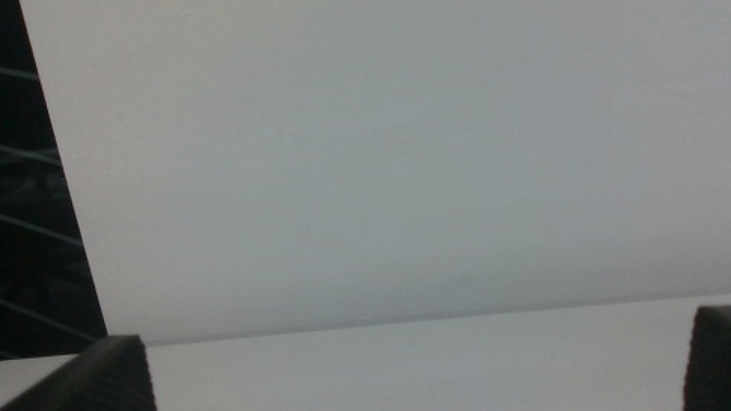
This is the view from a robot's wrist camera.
The camera sees pixel (377, 0) at a depth of 57.3 centimetres.
Pixel (244, 276) and pixel (436, 62) are 26.8 centimetres apart.
Pixel (300, 56) has a depth from the camera of 58.8 centimetres.
In this image, the depth of pixel (401, 94) is roughly 59.8 centimetres.
distance from pixel (377, 0) to pixel (401, 94) is roughly 8.1 centimetres
From where the picture was taken, pixel (244, 276) is about 65.4 centimetres away.
